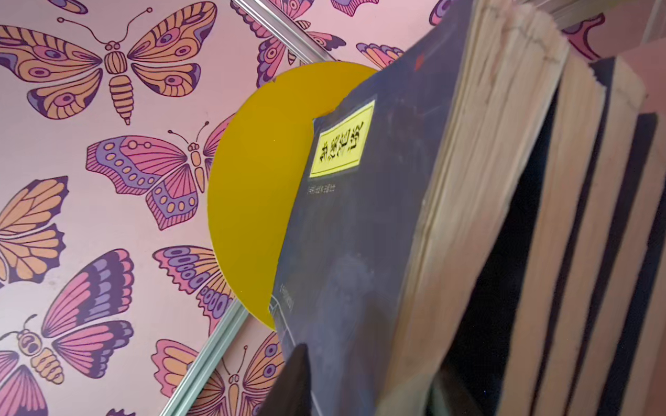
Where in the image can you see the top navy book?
(361, 235)

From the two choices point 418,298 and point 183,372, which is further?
point 183,372

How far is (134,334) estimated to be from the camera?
618 mm

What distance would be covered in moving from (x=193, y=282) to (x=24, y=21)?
0.449 m

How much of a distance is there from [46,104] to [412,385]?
680 mm

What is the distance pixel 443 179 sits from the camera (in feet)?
0.274

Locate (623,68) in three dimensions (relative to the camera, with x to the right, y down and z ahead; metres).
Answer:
(0.089, -0.040, 0.097)

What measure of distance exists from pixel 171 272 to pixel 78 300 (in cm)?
12.7

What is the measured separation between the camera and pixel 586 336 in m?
0.092

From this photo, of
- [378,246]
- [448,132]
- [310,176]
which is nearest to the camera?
[448,132]

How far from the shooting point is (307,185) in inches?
9.09

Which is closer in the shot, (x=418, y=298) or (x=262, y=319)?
(x=418, y=298)

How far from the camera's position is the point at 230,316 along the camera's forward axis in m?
0.626

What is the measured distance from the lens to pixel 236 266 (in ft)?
0.812

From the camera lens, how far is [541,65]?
81mm

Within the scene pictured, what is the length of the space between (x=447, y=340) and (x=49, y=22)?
0.715 meters

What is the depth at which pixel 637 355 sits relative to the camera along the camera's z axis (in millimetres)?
91

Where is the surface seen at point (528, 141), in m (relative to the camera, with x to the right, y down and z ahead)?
(0.049, -0.016, 0.082)
